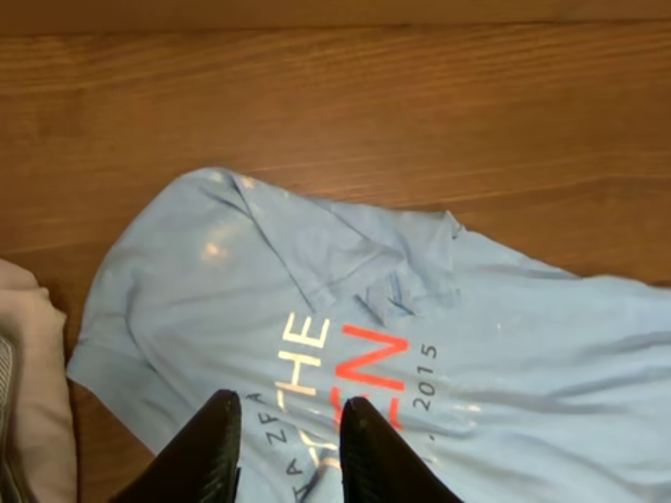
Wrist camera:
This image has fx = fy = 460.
Prompt: Which object, the spot at x=543, y=87 or the spot at x=270, y=80, has more distance to the camera?
Response: the spot at x=543, y=87

Prompt: Which object, the spot at x=357, y=235 or the spot at x=77, y=291, has more distance to the camera?
Response: the spot at x=357, y=235

Prompt: Which object, the spot at x=81, y=428 or the spot at x=354, y=91, has more distance to the camera?
Response: the spot at x=354, y=91

Prompt: How distant is the spot at x=270, y=80 from the spot at x=81, y=428?
Response: 0.305 m

